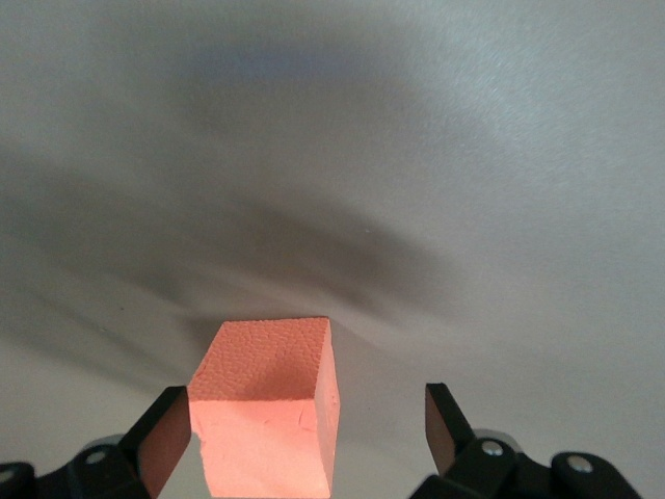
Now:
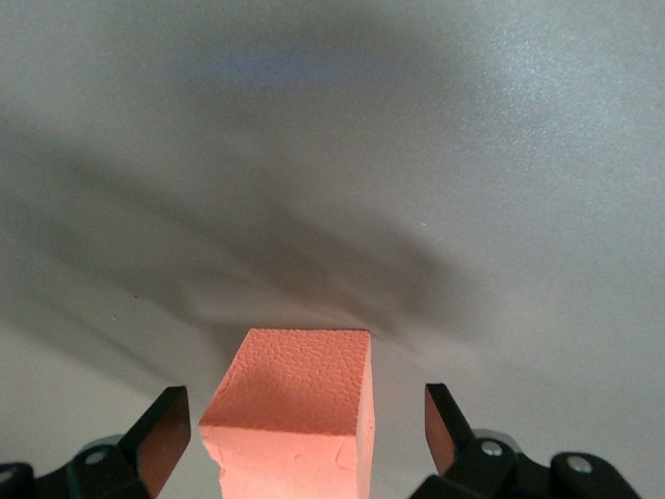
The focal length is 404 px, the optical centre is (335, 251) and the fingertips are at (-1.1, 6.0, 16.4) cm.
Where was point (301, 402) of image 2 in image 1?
[268, 377]
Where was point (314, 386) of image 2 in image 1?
[279, 363]
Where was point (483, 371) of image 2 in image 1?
[451, 350]
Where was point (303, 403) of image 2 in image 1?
[270, 378]
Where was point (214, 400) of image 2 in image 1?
[193, 381]
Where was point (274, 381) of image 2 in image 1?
[245, 362]
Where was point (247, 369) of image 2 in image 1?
[221, 354]
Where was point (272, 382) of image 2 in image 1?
[243, 363]
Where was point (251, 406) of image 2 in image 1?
[225, 384]
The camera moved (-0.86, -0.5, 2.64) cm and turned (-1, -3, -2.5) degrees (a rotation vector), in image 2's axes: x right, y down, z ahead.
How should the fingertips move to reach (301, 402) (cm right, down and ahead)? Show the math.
In image 1: (268, 377)
Lens distortion: small
Corrected for the turn = (268, 377) rotated by (1, 3, 2.5) degrees = (285, 366)
Parallax in y = 366 − 402 = -36 px
Pixels from centre = 366 − 251 = 115 px
Depth = (focal length × move down − pixels from centre × move ahead) ÷ parallax = (404 × (-0.5) − 115 × 2.64) ÷ (-36) = (-202 − 303.6) ÷ (-36) = -505.6 ÷ (-36) = 14.0 cm
Right of the camera = (x − centre x) × depth ÷ focal length = (301 − 335) × 14.0 ÷ 404 = -1.2 cm
Down from the camera = (y − centre y) × depth ÷ focal length = (402 − 251) × 14.0 ÷ 404 = 5.2 cm
Offset = (right, down, depth) − fingertips = (-1.2, 5.2, 14.0) − (-1.1, 6.0, 16.4) = (-0.1, -0.8, -2.4) cm
Between the fingers? yes
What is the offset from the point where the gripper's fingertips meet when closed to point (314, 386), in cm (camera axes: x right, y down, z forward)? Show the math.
In image 1: (279, 363)
Lens distortion: small
Corrected for the turn = (279, 363) rotated by (1, 3, 2.5) degrees = (296, 353)
Parallax in y = 353 − 386 = -33 px
Pixels from centre = 353 − 251 = 102 px
Depth = (focal length × move down − pixels from centre × move ahead) ÷ parallax = (404 × (-0.5) − 102 × 2.64) ÷ (-33) = (-202 − 269.28) ÷ (-33) = -471.28 ÷ (-33) = 14.3 cm
Right of the camera = (x − centre x) × depth ÷ focal length = (314 − 335) × 14.3 ÷ 404 = -0.7 cm
Down from the camera = (y − centre y) × depth ÷ focal length = (386 − 251) × 14.3 ÷ 404 = 4.8 cm
Offset = (right, down, depth) − fingertips = (-0.7, 4.8, 14.3) − (-1.1, 6.0, 16.4) = (0.4, -1.2, -2.1) cm
Between the fingers? maybe
